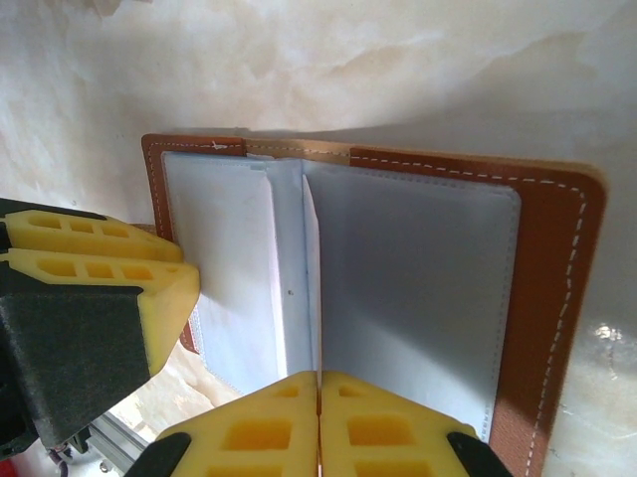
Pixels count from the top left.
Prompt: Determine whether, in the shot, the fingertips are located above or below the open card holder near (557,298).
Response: below

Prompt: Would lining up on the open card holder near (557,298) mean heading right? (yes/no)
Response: yes

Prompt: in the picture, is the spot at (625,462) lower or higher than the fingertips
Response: lower

